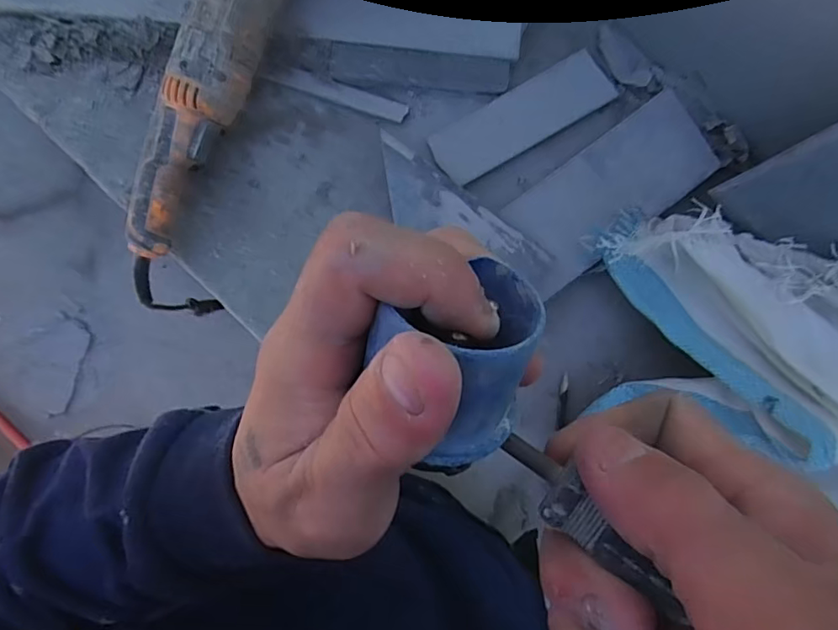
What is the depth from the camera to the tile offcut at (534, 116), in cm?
51.5
